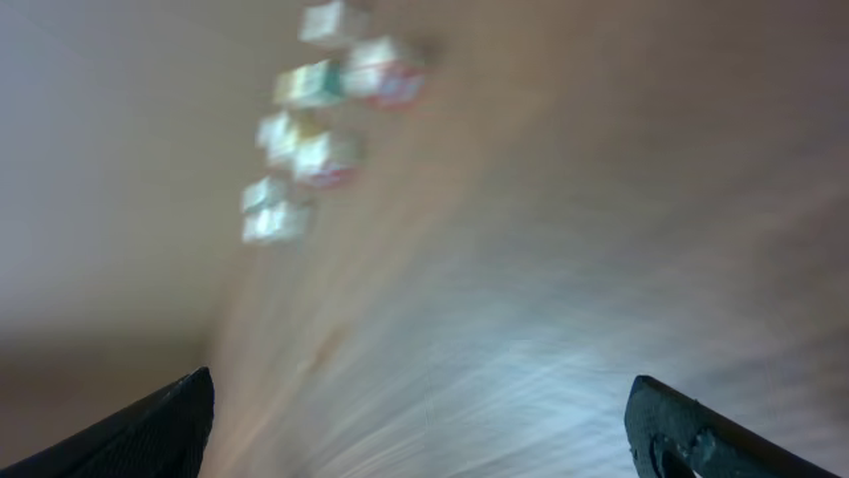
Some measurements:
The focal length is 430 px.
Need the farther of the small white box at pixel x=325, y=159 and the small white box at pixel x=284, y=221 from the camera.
the small white box at pixel x=284, y=221

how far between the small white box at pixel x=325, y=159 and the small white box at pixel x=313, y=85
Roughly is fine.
4 in

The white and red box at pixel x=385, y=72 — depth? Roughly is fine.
11 in

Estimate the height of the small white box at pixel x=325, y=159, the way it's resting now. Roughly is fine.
1 in

